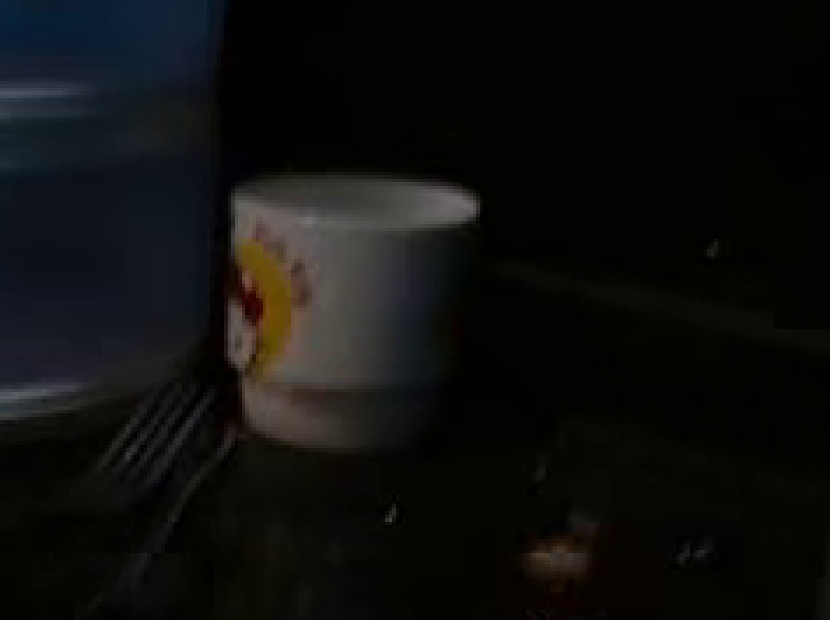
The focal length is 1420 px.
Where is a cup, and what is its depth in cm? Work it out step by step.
Pixel: (348, 267)
Endpoints: (228, 308), (455, 317)
Size in pixels = √((455 − 228)² + (317 − 308)²) = 227 px
Actual size ≈ 7.5 cm
Depth = focal length × actual size ÷ size in pixels = 1420 × 7.5 ÷ 227 = 46.9 cm
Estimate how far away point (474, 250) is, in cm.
46.6
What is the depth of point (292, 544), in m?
0.409
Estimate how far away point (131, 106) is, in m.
0.462
